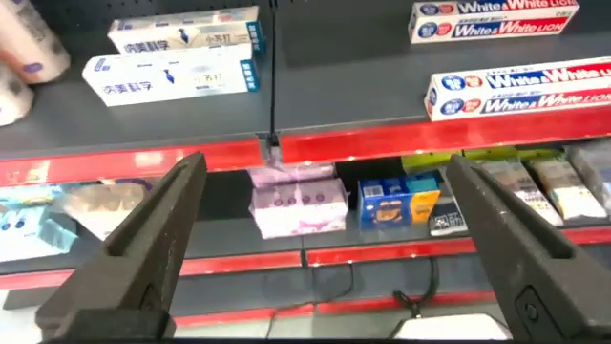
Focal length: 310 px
How far is point 305,318 from me, looking through this camera? I need it in centimetres. Round it.
111 cm
How far is point 84,205 from me, looking through this camera? I need it in centimetres. Round it.
62 cm
How far is point 569,21 from me, looking through this camera? I need it in centimetres. Round it.
46 cm
How far is point 423,131 from me, looking through this camera? I need it in centimetres. Round it.
39 cm
How far is point 409,118 from me, looking through this camera? I need it in centimetres. Round it.
39 cm
